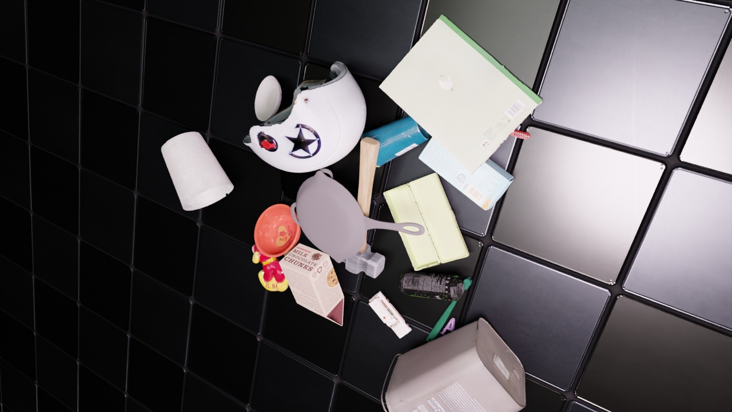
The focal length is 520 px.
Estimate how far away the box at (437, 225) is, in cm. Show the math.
Opposite edges: (411, 181), (444, 263)
True size ≈ 18.7 cm
Apparent size = √((444 − 411)² + (263 − 181)²) = 88 px
Distance = focal length × true size / apparent size = 520 × 18.7 / 88 = 110.5 cm
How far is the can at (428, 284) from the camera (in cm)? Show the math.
Opposite edges: (400, 282), (464, 289)
True size ≈ 13.7 cm
Apparent size = √((464 − 400)² + (289 − 282)²) = 64 px
Distance = focal length × true size / apparent size = 520 × 13.7 / 64 = 111.3 cm
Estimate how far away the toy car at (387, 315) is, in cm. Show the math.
Opposite edges: (372, 296), (405, 335)
True size ≈ 11.6 cm
Apparent size = √((405 − 372)² + (335 − 296)²) = 51 px
Distance = focal length × true size / apparent size = 520 × 11.6 / 51 = 118.3 cm
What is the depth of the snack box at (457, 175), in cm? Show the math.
Opposite edges: (429, 140), (502, 196)
True size ≈ 17.8 cm
Apparent size = √((502 − 429)² + (196 − 140)²) = 92 px
Distance = focal length × true size / apparent size = 520 × 17.8 / 92 = 100.6 cm
